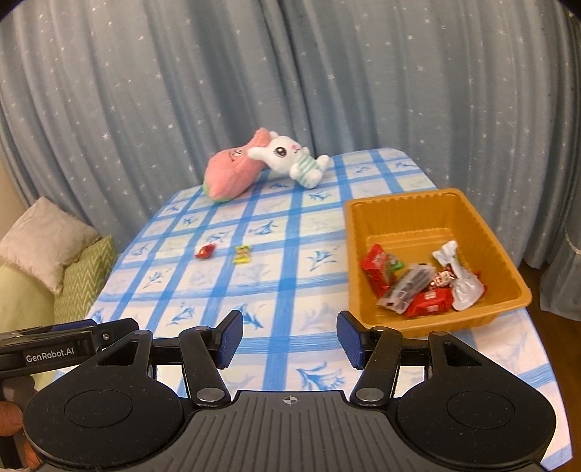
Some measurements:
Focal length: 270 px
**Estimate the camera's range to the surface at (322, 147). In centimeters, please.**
86.0 centimeters

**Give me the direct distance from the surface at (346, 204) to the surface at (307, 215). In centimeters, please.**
12.9 centimeters

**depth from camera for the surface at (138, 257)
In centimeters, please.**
61.3 centimeters

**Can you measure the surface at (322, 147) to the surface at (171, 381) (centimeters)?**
80.2 centimeters

